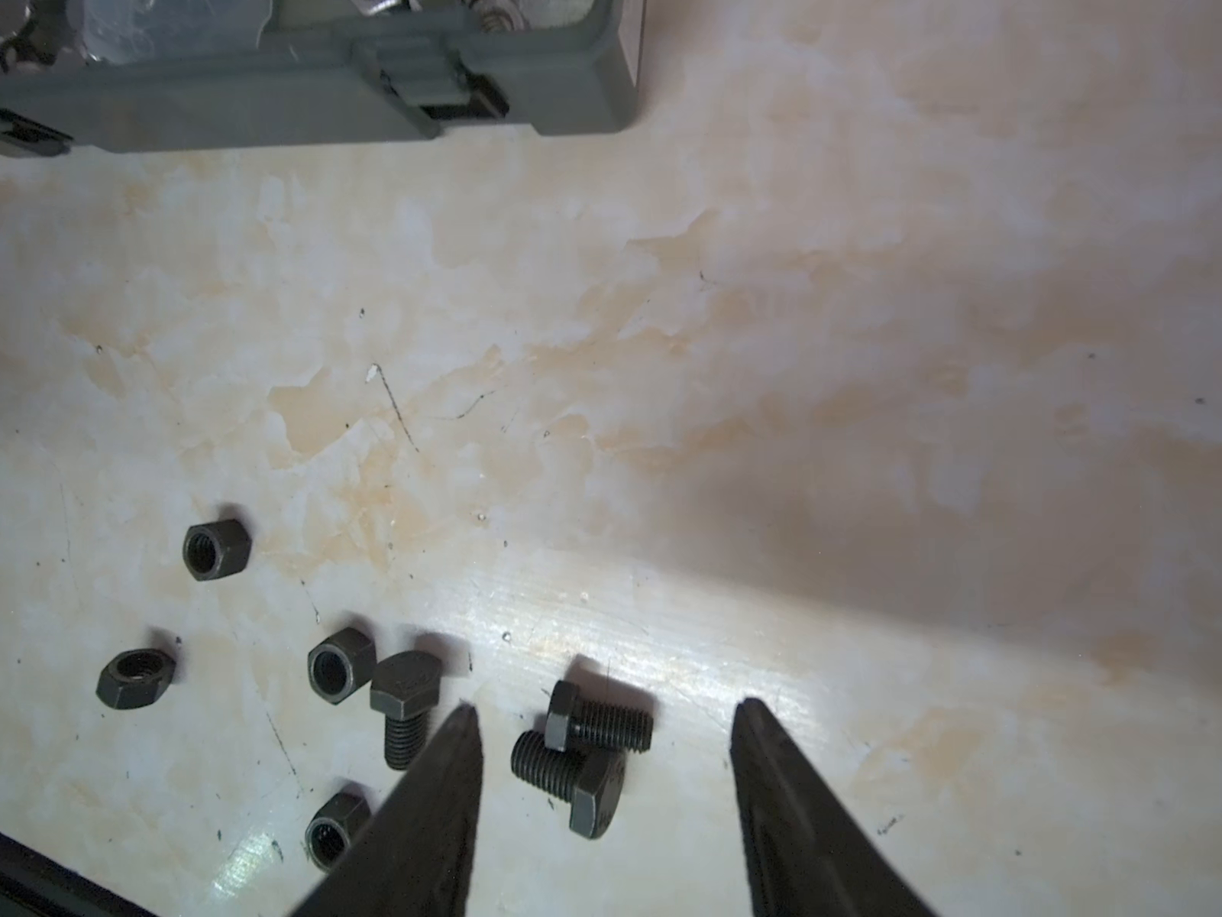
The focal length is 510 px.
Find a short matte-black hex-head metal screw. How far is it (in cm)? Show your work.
Location: (583, 720)
Edges: (548, 713), (652, 730)
Size in pixels = sqrt((652 - 548)^2 + (730 - 713)^2) = 105 px
Real size: about 3.2 cm
Distance = focal length * real size / size in pixels = 510 * 3.2 / 105 = 15.5 cm
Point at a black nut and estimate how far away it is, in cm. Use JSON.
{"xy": [134, 679], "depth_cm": 20.4}
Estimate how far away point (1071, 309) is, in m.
0.13
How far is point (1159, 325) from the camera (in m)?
0.13
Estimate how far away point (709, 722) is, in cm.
16.0
